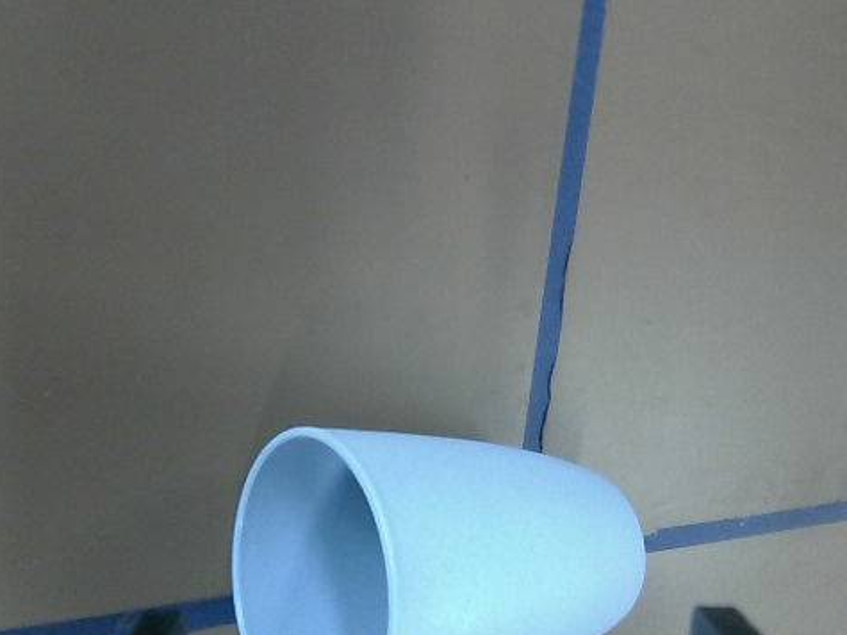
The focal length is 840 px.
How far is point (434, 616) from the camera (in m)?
0.177
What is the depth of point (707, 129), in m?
0.288
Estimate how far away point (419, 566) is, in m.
0.175
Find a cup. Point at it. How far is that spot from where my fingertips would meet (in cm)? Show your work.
Where the fingertips would meet: at (436, 627), depth ≈ 15.9 cm
Cup: at (416, 571), depth ≈ 17.4 cm
Forward = object depth - fingertip depth = 17.4 - 15.9 = 1.5 cm
Right of the fingertips ≈ -0.3 cm
Down from the fingertips ≈ -0.8 cm
Distance = sqrt(forward^2 + right^2 + down^2) = sqrt(1.5^2 + (-0.3)^2 + (-0.8)^2) = 1.7 cm
